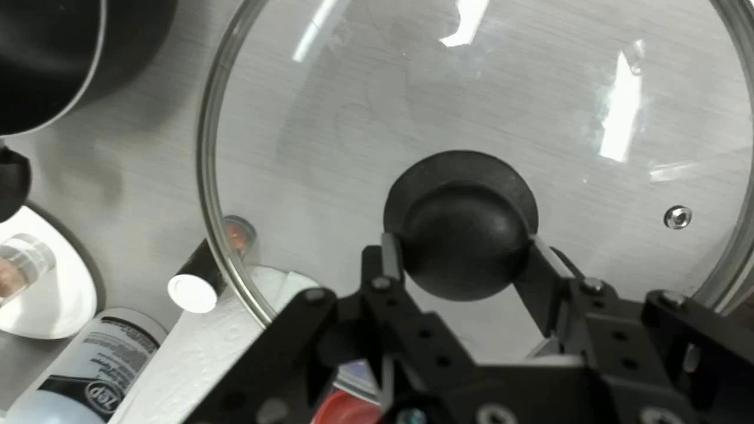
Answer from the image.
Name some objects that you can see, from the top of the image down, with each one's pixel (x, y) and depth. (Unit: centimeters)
- black pot: [57, 57], 34.9 cm
- small spice shaker: [24, 258], 44.3 cm
- small spice shaker: [197, 287], 34.4 cm
- white plate: [63, 300], 50.4 cm

